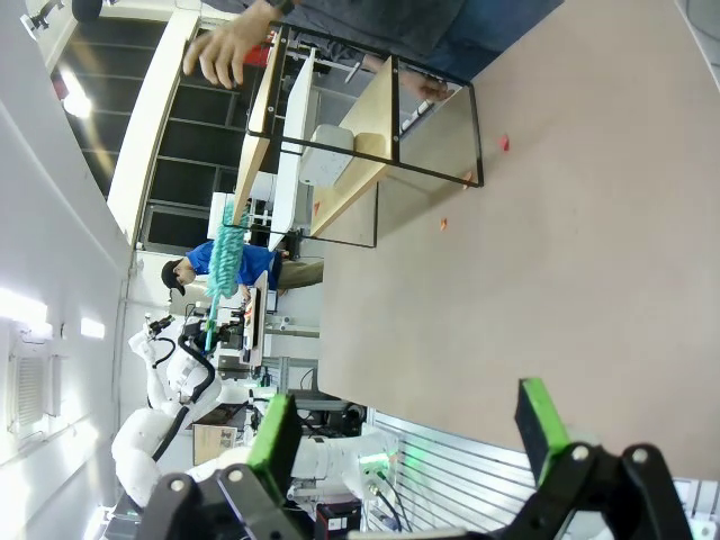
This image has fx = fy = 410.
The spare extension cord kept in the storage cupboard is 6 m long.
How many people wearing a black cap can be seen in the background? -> There is one person wearing a black cap.
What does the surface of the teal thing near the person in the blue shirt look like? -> It looks fluffy and shaggy, with lots of soft tufts.
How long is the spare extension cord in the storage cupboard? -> The spare extension cord is 6 m long.
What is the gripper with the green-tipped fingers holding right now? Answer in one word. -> Nothing
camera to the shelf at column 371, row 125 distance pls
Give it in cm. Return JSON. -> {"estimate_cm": 62.7}
